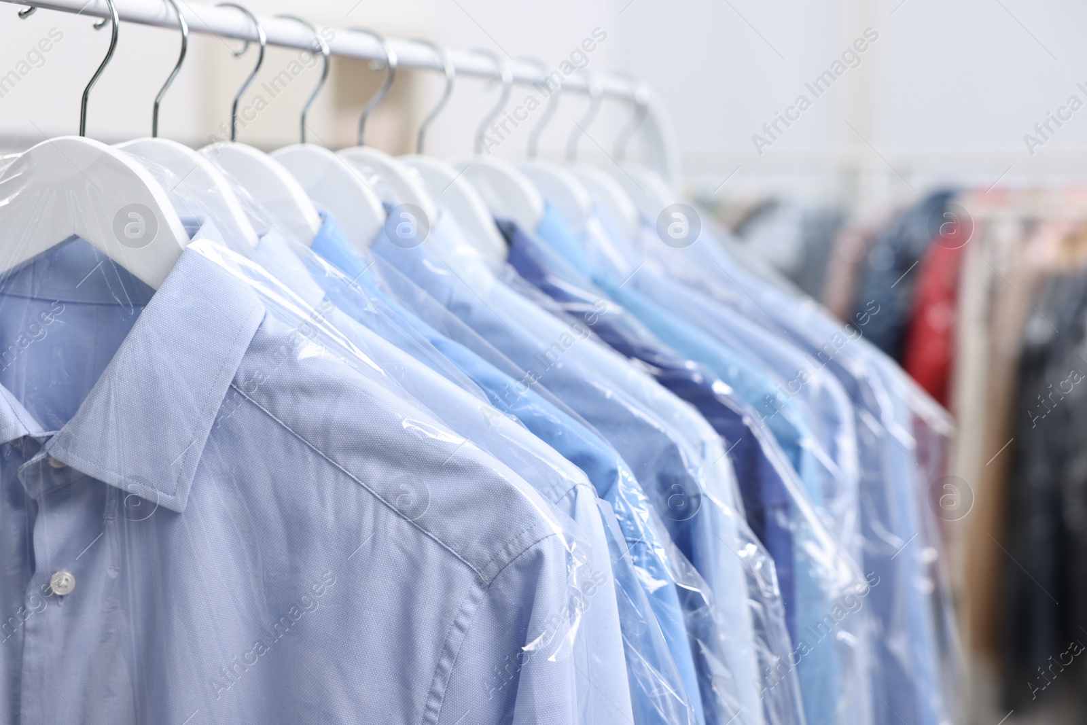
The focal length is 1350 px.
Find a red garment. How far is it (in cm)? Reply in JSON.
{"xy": [935, 317], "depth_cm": 204.4}
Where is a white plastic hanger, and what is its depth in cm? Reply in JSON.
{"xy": [333, 174], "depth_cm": 110.7}
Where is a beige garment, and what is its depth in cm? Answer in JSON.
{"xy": [992, 404], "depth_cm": 198.1}
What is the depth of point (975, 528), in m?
2.035
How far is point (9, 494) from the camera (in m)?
0.938
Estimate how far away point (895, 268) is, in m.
2.151
